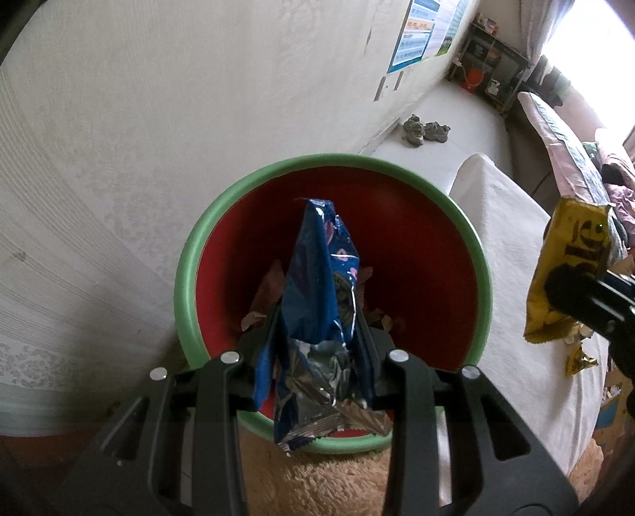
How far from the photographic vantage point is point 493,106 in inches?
65.39

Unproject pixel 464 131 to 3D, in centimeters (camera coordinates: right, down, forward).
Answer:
(93.7, -74.6, 119.7)

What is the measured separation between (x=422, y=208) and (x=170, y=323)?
1.433 feet

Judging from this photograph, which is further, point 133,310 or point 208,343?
point 133,310

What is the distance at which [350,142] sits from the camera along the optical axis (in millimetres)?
650

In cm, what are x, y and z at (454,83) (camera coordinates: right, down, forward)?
(133.7, -160.8, 166.3)

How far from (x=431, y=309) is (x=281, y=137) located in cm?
32.4

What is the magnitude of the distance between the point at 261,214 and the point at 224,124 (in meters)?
0.122

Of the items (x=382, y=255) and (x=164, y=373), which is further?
(x=382, y=255)

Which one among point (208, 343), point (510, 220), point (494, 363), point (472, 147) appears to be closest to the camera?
point (208, 343)

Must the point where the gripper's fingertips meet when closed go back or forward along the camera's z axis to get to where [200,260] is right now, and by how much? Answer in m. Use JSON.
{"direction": "forward", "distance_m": 0.027}

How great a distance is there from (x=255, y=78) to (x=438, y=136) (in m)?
1.127

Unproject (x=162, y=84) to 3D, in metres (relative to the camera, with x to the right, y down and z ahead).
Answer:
(-0.128, -0.139, 0.139)

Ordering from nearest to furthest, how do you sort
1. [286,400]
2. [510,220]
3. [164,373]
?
1. [164,373]
2. [286,400]
3. [510,220]

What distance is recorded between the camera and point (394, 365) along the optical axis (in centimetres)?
7.3

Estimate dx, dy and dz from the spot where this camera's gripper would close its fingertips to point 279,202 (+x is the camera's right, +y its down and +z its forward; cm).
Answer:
(-3.5, -8.1, 10.3)

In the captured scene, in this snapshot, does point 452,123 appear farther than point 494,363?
Yes

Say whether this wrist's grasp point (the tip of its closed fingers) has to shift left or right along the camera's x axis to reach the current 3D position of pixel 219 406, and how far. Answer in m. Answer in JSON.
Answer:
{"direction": "left", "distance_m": 0.027}

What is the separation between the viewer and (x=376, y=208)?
0.256m

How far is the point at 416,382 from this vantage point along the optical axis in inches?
2.47

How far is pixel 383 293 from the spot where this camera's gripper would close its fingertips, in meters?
0.200

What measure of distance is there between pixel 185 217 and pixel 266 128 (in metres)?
0.164

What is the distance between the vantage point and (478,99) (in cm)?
163.5

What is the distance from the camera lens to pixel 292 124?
0.358 meters

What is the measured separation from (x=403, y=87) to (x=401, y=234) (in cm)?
81.4

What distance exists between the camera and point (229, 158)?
28.6 centimetres

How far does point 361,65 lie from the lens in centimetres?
39.6
